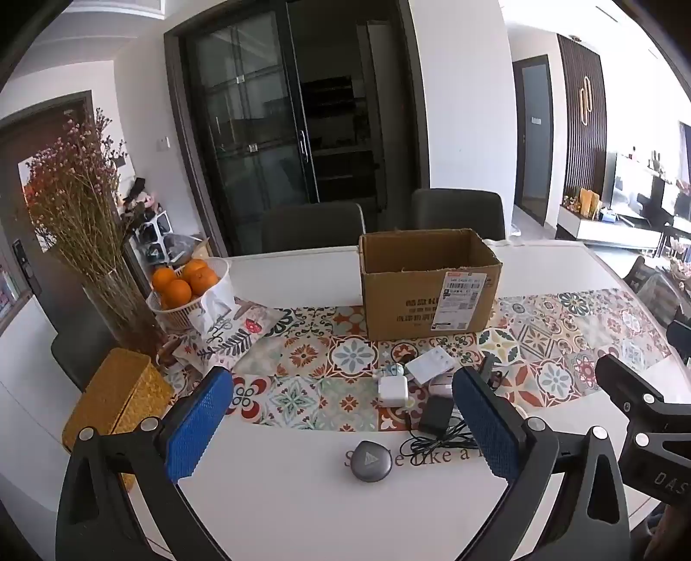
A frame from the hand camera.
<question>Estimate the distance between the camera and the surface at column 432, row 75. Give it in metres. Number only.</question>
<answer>1.04</answer>
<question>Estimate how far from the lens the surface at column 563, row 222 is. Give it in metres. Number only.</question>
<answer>2.00</answer>
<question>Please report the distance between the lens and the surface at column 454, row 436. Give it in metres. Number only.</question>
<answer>0.31</answer>
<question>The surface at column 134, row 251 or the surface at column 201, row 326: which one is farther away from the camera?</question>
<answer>surface at column 134, row 251</answer>
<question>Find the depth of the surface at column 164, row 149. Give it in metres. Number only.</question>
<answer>1.37</answer>
